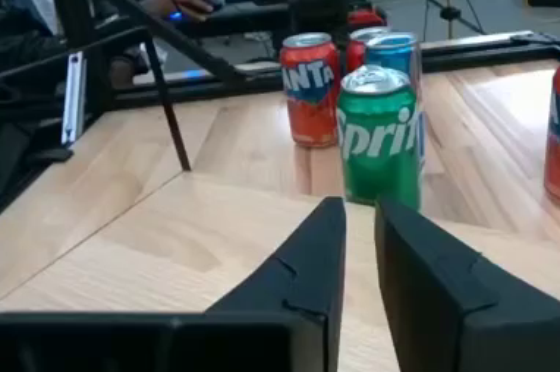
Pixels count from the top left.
Input: How far is the green Sprite can in front of your fingers, counting only the gripper's forward direction (cm)? Don't use digits.
Output: twenty-three centimetres
Input: So is the green Sprite can left of the fingers, or right of them?
Output: right
